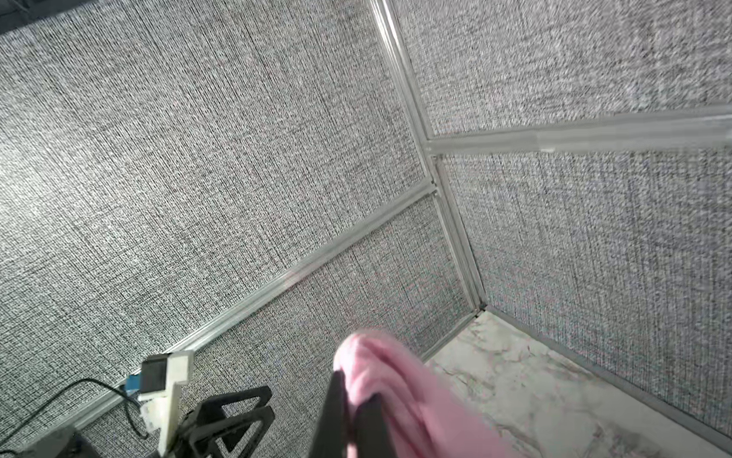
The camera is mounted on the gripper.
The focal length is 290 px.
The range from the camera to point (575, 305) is 0.61 m.
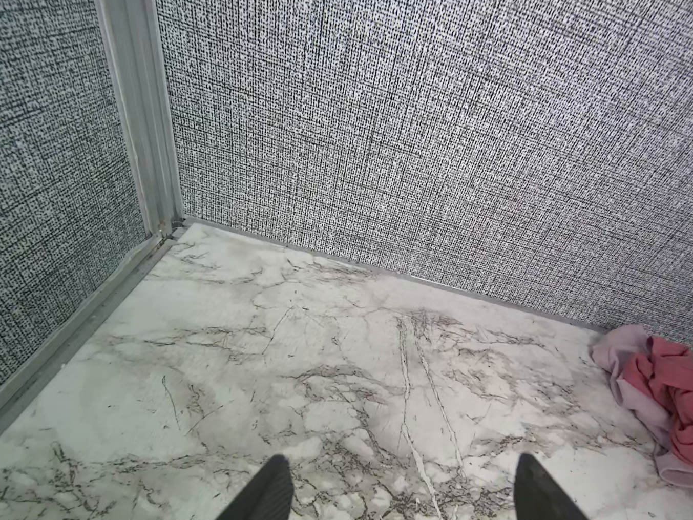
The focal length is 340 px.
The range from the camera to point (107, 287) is 0.51 m.
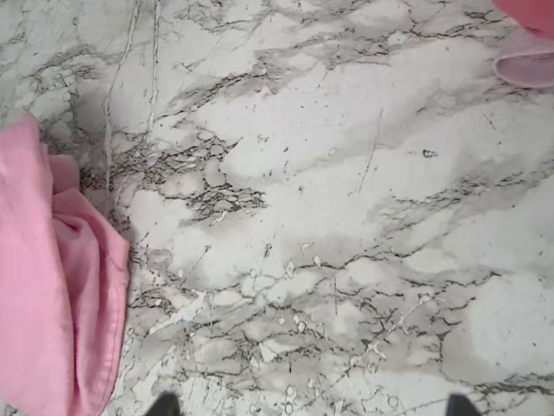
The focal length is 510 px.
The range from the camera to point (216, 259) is 0.35 m.
